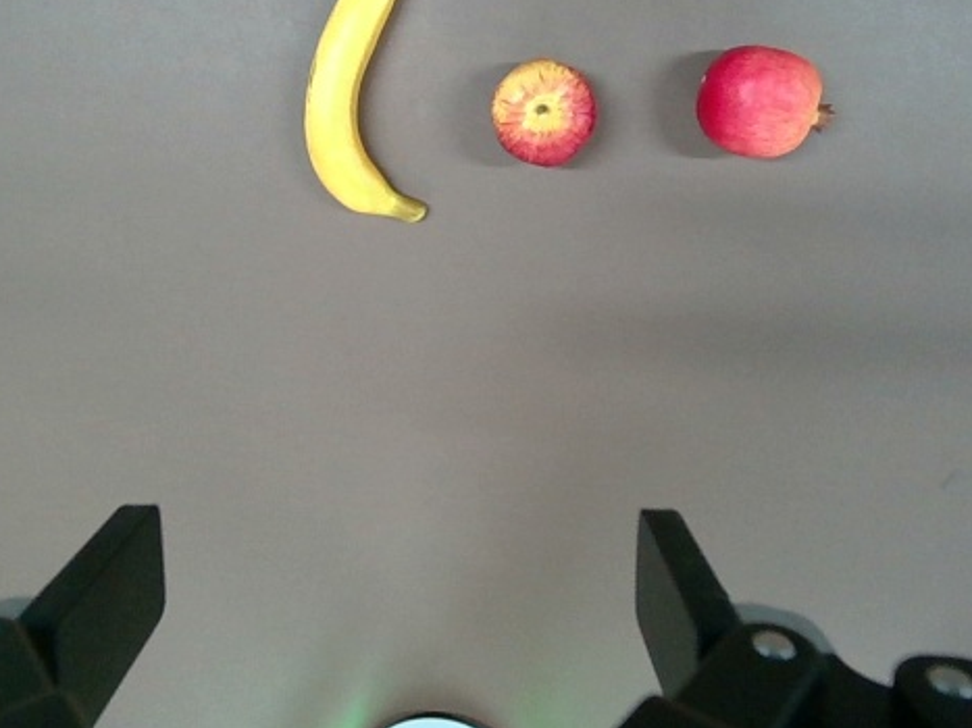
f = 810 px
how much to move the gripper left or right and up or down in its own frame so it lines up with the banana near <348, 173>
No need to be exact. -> left 6 centimeters, up 8 centimeters
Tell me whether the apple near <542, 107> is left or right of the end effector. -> right
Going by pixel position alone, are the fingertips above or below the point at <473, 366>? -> below
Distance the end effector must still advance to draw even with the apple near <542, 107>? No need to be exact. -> 38 centimeters
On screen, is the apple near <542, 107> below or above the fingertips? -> above
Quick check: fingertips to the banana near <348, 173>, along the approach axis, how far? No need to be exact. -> 42 centimeters
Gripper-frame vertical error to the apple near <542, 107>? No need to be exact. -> up 12 centimeters
